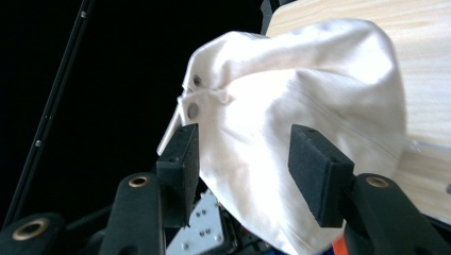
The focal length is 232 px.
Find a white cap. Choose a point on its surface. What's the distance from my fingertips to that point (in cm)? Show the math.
Where the fingertips would meet: pixel (243, 140), depth ≈ 11.2 cm
White cap: pixel (297, 106), depth ≈ 15.6 cm
Ahead = object depth - fingertip depth = 15.6 - 11.2 = 4.4 cm
Right of the fingertips ≈ 4.0 cm
Down from the fingertips ≈ -2.0 cm
Straight-line distance = √(ahead² + right² + down²) = √(4.4² + 4.0² + (-2.0)²) = 6.3 cm
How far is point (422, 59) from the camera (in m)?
0.300
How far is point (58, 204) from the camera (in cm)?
102.4
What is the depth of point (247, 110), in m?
0.175
